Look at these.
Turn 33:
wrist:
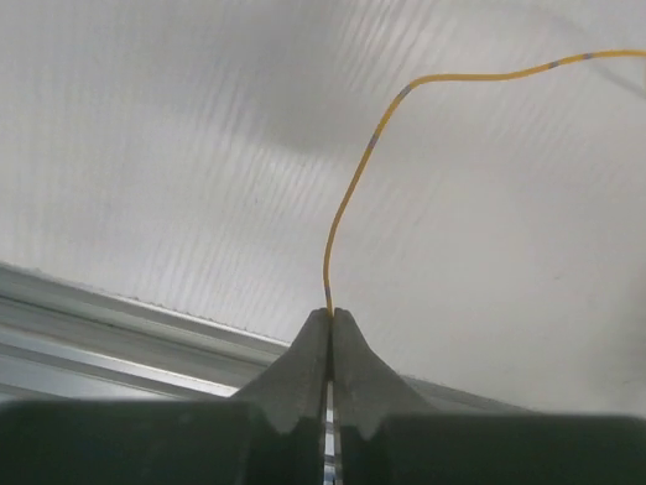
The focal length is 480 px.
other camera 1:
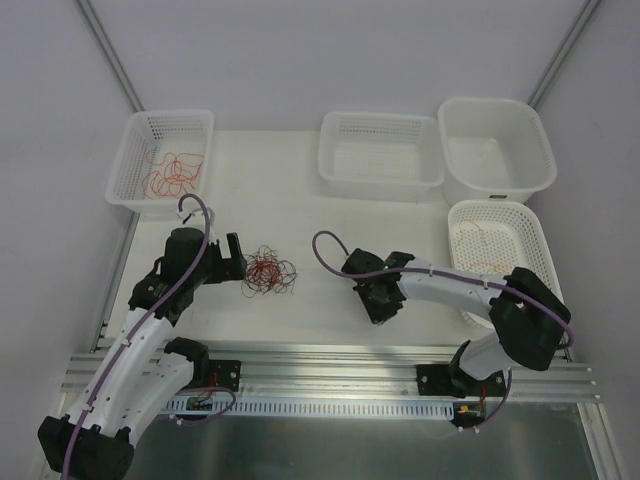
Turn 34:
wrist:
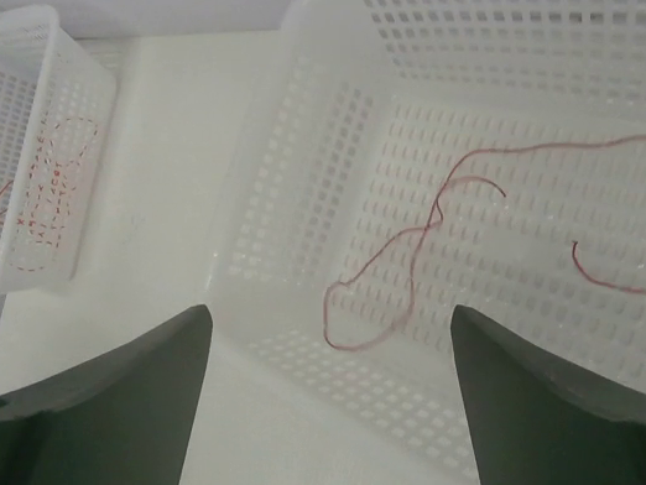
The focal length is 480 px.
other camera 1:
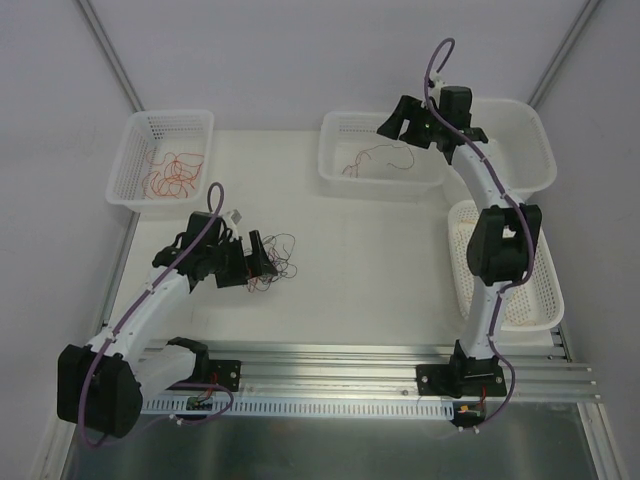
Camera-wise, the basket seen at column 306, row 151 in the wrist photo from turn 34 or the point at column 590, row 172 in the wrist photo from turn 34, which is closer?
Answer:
the point at column 590, row 172 in the wrist photo from turn 34
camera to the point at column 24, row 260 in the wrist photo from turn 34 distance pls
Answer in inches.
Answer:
about 21.6 in
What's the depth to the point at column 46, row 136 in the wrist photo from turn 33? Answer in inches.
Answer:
about 7.2 in
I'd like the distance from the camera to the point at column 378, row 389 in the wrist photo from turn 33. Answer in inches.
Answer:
about 3.2 in
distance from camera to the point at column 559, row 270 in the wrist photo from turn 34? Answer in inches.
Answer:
about 12.1 in
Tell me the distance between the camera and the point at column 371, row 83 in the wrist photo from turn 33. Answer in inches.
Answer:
about 7.1 in
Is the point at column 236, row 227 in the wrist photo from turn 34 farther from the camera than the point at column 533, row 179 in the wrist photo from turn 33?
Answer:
yes
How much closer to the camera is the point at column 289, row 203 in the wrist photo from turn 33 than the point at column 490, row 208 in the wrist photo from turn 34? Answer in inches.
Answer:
5.3 in
